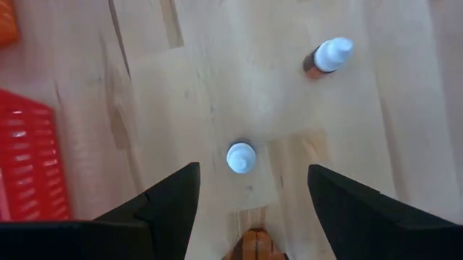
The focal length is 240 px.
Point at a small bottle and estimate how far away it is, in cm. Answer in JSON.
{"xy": [327, 58], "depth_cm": 13.4}
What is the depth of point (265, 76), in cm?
17.0
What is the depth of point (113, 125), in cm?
17.3
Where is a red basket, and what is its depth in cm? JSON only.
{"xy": [34, 201], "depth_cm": 14.0}
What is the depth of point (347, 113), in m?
0.172
